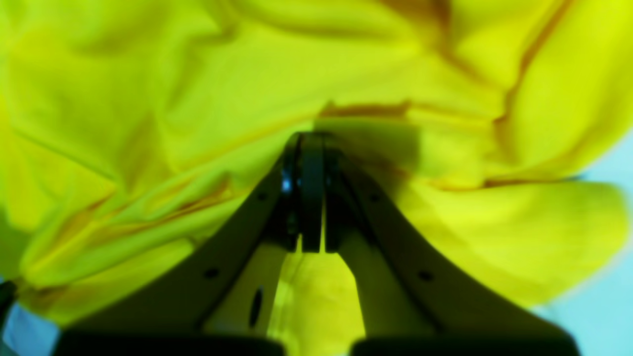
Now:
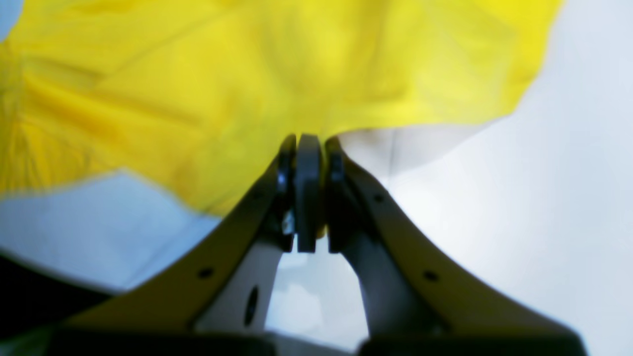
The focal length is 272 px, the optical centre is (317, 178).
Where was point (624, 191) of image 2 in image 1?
out of view
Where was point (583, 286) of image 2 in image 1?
out of view
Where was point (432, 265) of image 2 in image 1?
on the gripper
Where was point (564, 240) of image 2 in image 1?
out of view
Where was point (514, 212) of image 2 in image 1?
out of view
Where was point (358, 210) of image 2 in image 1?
on the gripper
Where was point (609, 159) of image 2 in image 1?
out of view
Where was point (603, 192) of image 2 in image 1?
out of view
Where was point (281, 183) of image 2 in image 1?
on the gripper
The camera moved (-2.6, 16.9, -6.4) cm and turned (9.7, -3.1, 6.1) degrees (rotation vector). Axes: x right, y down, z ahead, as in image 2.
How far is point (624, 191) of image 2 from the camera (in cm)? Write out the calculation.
In image 1: out of view, so can't triangulate
Depth ≈ 18.6 cm
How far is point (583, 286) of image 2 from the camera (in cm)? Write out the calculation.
In image 1: out of view, so can't triangulate
Depth ≈ 19.8 cm
